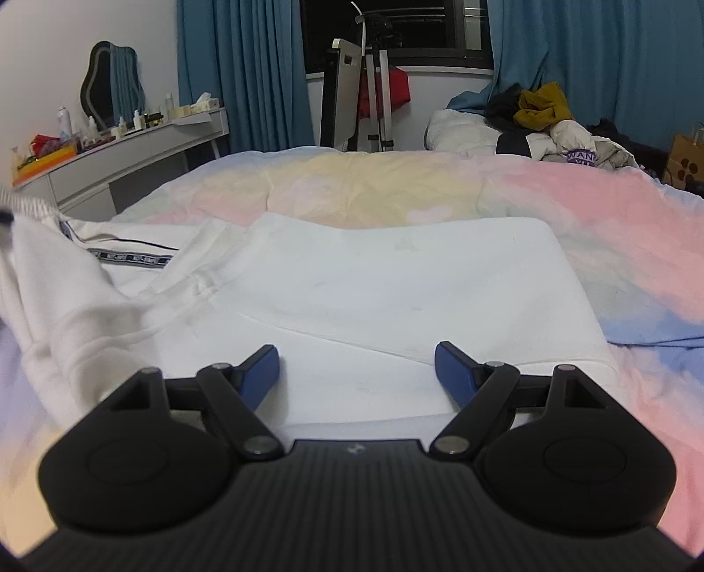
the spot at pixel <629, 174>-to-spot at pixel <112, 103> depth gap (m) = 0.78
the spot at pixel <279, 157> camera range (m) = 0.60
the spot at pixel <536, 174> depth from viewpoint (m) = 0.43
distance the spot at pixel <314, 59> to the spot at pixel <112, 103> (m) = 1.17
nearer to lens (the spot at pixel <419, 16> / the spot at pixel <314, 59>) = spot at pixel <419, 16>
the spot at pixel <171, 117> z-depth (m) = 1.46
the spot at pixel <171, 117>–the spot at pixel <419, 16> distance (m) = 1.47
